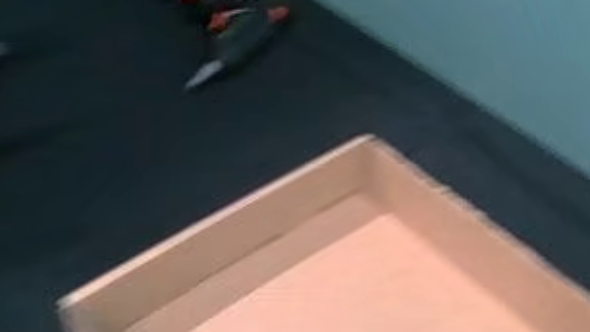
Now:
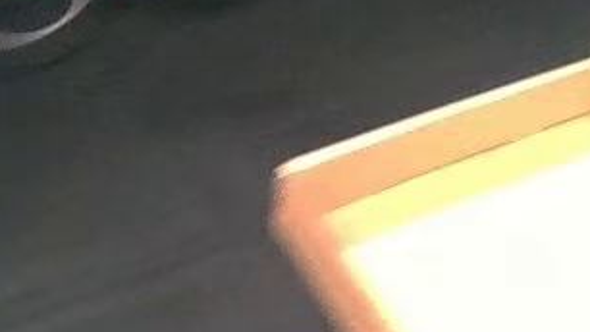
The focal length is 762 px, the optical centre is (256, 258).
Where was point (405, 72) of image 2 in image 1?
[185, 184]
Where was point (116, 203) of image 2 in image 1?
out of view
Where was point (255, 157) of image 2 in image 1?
[50, 290]
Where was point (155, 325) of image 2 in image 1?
out of view
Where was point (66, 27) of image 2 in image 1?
out of view
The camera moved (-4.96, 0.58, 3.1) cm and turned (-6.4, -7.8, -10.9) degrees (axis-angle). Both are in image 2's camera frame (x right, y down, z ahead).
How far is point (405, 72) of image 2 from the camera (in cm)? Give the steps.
Match in image 1: (185, 184)
Lens distortion: small
Corrected for the turn = (185, 184) rotated by (6.4, 7.8, 10.9) degrees = (312, 95)
Parallax in x = 312 - 405 = -93 px
Pixels from centre = 312 - 256 = 56 px
Depth = (focal length · move right - pixels from centre · move ahead) / parallax = (762 · (-4.96) - 56 · 3.1) / (-93) = (-3779.52 - 173.6) / (-93) = -3953.12 / (-93) = 42.5 cm
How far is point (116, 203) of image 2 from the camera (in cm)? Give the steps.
Match in image 1: out of view, so can't triangulate
Depth by eye ≈ 35.1 cm
